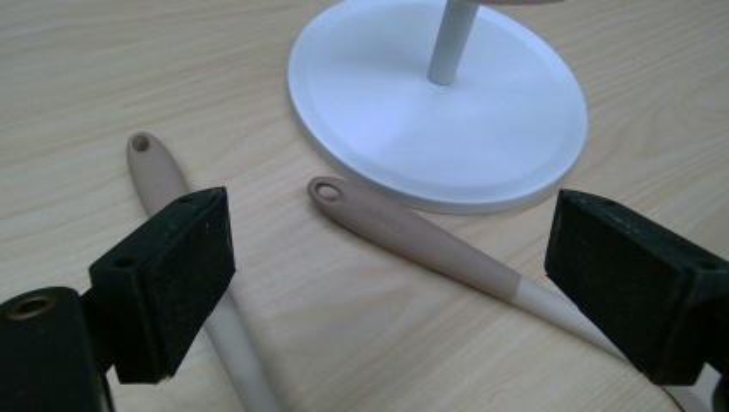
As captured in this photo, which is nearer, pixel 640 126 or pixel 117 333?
pixel 117 333

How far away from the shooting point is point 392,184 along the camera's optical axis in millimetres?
210

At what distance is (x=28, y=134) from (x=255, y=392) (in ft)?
0.657

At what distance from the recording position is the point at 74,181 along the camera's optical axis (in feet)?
0.658

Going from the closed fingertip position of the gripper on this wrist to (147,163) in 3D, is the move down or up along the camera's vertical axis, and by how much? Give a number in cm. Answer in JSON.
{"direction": "up", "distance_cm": 2.4}

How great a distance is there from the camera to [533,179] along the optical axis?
0.223 metres

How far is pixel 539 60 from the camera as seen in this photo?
28.4cm

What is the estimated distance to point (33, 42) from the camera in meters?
0.250

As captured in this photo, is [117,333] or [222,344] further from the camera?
[222,344]

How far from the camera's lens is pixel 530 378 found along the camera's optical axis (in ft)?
0.573

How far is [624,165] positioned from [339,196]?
200mm

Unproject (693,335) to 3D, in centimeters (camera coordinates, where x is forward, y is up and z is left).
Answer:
(6.6, -2.3, -5.8)

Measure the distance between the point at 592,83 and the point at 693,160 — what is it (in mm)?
90

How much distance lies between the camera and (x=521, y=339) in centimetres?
18.4

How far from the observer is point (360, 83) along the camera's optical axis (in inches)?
9.84

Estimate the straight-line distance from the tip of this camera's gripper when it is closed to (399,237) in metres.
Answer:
0.084

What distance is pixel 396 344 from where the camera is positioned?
0.176m

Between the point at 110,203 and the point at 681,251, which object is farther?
the point at 110,203

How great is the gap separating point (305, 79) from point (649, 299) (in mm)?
223

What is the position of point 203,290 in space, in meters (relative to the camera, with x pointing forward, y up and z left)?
(0.082, -0.019, 0.035)

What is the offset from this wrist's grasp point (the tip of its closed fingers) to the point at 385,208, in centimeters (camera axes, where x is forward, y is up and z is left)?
(8.6, 0.1, -0.2)

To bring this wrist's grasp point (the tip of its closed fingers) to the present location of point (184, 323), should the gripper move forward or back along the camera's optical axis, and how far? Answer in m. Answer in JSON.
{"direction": "back", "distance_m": 0.037}

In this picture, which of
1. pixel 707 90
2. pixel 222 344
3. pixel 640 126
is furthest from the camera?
pixel 707 90

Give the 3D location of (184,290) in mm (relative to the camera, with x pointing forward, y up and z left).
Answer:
(75, -17, 36)

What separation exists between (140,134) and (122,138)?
2.4cm

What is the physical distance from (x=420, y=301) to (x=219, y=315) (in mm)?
95

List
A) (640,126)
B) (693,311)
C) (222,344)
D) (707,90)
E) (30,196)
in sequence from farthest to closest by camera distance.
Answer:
(707,90) → (640,126) → (30,196) → (222,344) → (693,311)
